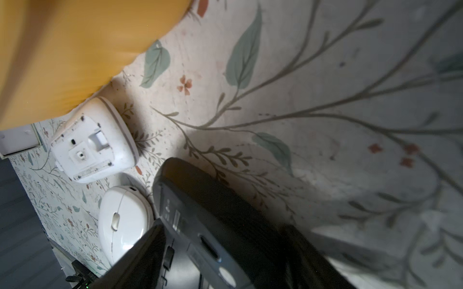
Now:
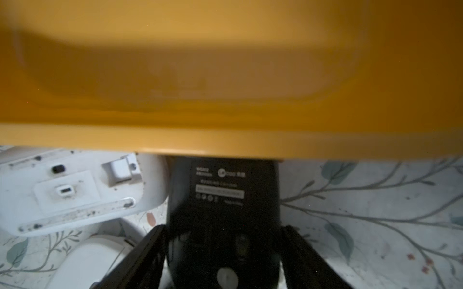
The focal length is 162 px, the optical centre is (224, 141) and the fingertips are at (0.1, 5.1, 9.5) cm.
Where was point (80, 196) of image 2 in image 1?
[87, 158]
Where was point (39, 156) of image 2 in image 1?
[62, 134]
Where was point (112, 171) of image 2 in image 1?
[98, 140]
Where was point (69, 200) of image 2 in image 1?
[84, 161]
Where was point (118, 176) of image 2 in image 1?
[102, 143]
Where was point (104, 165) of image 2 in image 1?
[90, 137]
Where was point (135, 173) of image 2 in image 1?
[106, 141]
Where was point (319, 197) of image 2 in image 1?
[235, 109]
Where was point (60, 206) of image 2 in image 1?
[83, 165]
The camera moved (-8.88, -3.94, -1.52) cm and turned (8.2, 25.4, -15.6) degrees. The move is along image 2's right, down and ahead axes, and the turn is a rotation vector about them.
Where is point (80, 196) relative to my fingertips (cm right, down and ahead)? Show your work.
Same point in image 1: (87, 158)
Lens distortion: small
Without the rotation = (87, 158) rotated by (-8.2, -25.4, 15.6) degrees = (-141, 120)
Parallax in x = -141 - 80 = -221 px
Pixels from centre = -141 - 224 = -365 px
Depth = (focal length * move right - pixels from centre * move ahead) / parallax = (162 * (-8.88) - (-365) * (-1.52)) / (-221) = (-1438.56 - 554.8) / (-221) = -1993.36 / (-221) = 9.0 cm
Right of the camera ≈ -8.0 cm
Down from the camera ≈ 2.9 cm
From the fingertips = (right, down, depth) - fingertips = (-8.0, 2.9, 9.0) - (0.1, 5.1, 9.5) = (-8.1, -2.2, -0.5) cm
Between the fingers? no
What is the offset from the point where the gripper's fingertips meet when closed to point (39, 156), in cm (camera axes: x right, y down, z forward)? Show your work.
Same point in image 1: (62, 134)
Lens distortion: small
Without the rotation = (62, 134) rotated by (-8.2, -25.4, 15.6) degrees = (-197, 59)
Parallax in x = -197 - 39 = -236 px
Pixels from centre = -197 - 224 = -421 px
Depth = (focal length * move right - pixels from centre * move ahead) / parallax = (162 * (-8.88) - (-421) * (-1.52)) / (-236) = (-1438.56 - 639.92) / (-236) = -2078.48 / (-236) = 8.8 cm
Right of the camera = (x - centre x) * depth / focal length = (39 - 224) * 8.8 / 162 = -10.0 cm
Down from the camera = (y - centre y) * depth / focal length = (156 - 141) * 8.8 / 162 = 0.8 cm
From the fingertips = (right, down, depth) - fingertips = (-10.0, 0.8, 8.8) - (0.1, 5.1, 9.5) = (-10.1, -4.3, -0.7) cm
Between the fingers? no
